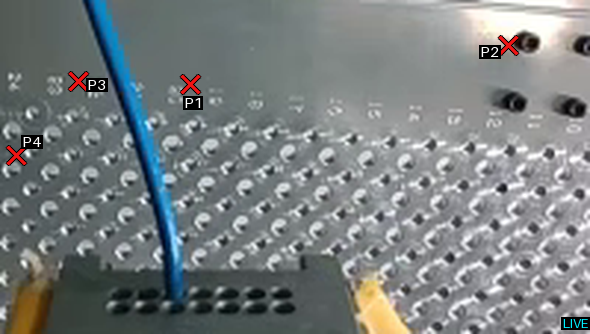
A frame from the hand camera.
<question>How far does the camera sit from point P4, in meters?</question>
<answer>0.433</answer>
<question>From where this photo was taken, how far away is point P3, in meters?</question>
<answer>0.427</answer>
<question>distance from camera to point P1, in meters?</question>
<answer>0.435</answer>
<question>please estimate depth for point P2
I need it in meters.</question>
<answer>0.450</answer>
